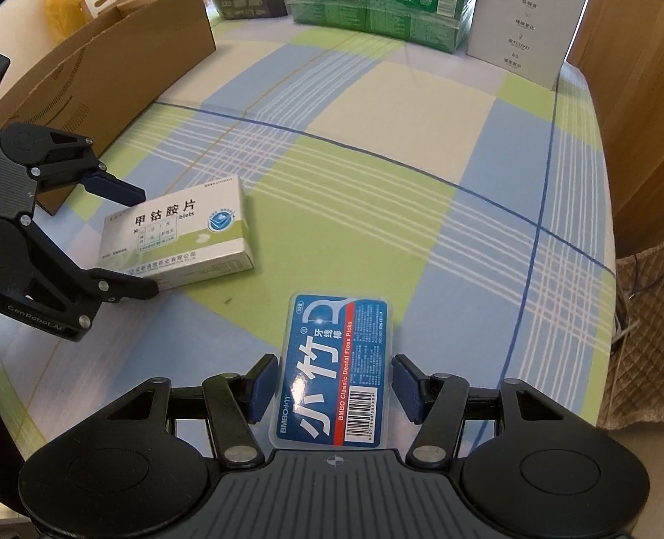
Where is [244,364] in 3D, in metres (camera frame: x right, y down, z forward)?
(-0.054, 0.058, 0.187)

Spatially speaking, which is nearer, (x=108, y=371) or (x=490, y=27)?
(x=108, y=371)

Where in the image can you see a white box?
(525,34)

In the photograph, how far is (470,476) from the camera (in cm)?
4.6

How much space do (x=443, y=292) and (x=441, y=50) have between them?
37.4 centimetres

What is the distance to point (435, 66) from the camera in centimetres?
33.6

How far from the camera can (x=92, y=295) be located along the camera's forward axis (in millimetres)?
139

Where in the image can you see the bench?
[378,129]

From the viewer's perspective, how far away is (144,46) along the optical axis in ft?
0.888

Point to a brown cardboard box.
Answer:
(104, 74)

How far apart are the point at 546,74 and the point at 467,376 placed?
1.382ft

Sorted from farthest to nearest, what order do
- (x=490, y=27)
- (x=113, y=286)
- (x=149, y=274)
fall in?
(x=490, y=27) > (x=149, y=274) > (x=113, y=286)

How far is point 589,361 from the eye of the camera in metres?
0.172

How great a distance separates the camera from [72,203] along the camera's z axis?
0.867 ft

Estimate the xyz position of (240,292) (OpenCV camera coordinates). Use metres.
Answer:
(-0.061, 0.015, 0.210)

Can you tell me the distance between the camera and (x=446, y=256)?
8.51 inches

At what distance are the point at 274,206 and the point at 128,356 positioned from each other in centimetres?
15.8

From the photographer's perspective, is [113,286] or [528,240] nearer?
[113,286]

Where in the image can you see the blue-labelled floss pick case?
(335, 369)

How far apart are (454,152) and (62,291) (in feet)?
1.019

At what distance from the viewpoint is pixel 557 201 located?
0.237 meters
